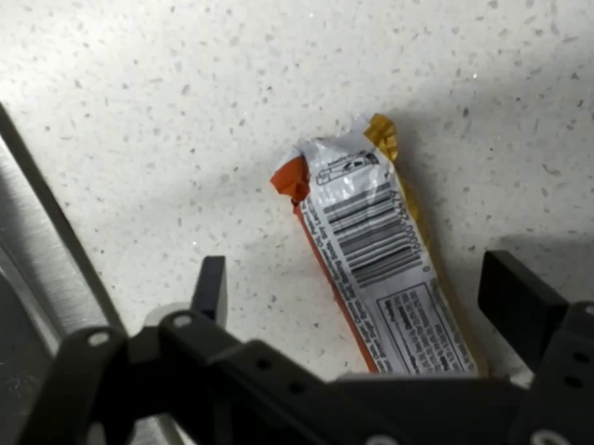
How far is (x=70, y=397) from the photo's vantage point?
85 mm

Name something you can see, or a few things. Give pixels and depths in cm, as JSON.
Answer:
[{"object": "wrapped snack bar", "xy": [383, 249], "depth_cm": 16.3}, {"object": "steel sink", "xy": [34, 231], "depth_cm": 20.5}]

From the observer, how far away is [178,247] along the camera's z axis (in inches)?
7.89

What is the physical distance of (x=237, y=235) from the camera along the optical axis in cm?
19.6

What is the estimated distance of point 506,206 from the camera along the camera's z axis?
179mm

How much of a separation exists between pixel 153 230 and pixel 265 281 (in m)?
0.05

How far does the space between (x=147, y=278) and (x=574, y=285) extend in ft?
0.57

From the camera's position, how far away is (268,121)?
178 mm

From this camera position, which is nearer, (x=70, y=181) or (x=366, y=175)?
(x=366, y=175)

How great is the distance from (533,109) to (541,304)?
74 mm

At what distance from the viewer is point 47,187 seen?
19.8 centimetres

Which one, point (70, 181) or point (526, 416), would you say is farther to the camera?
point (70, 181)

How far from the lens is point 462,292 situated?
193 mm

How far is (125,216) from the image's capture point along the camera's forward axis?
199mm

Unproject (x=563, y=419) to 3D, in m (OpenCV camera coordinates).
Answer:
(0.041, 0.030, 0.076)

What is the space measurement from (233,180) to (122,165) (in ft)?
0.15

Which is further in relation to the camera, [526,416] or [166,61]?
[166,61]

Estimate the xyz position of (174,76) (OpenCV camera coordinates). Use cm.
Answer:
(-4.7, -5.6, 17.7)
